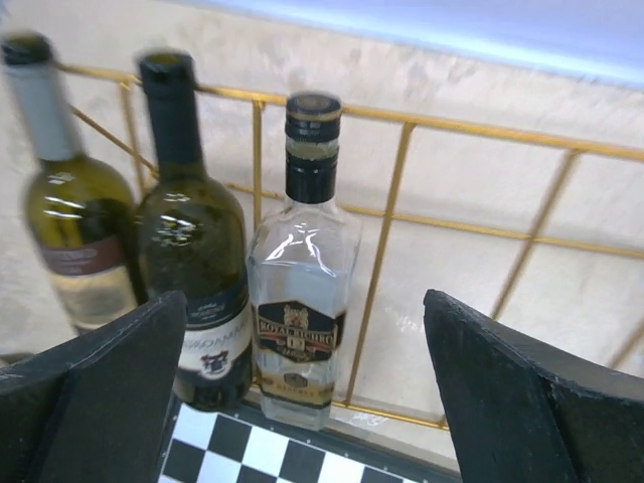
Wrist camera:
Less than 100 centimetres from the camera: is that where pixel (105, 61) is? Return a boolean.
True

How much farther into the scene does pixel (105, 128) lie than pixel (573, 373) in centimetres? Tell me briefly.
Estimated 40.2 centimetres.

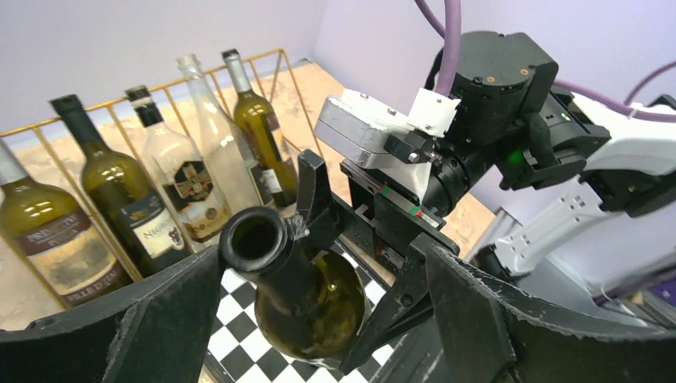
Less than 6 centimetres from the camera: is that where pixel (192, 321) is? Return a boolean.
False

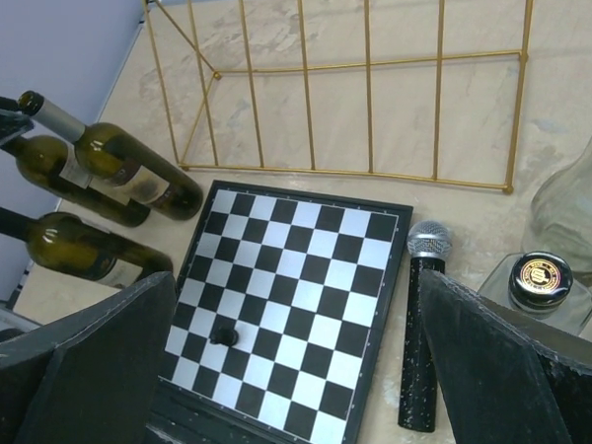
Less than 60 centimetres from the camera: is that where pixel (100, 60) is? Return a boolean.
False

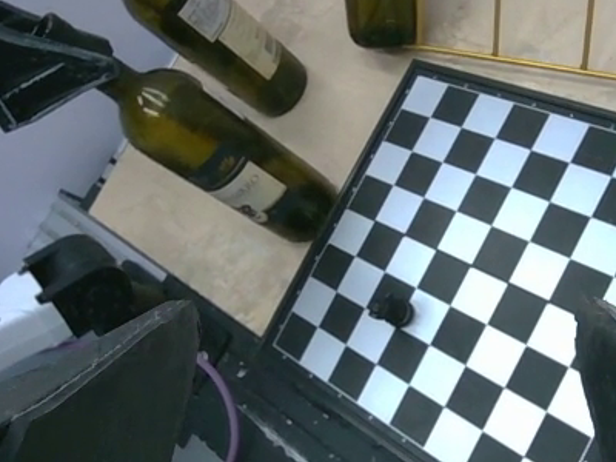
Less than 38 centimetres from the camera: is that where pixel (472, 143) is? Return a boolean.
False

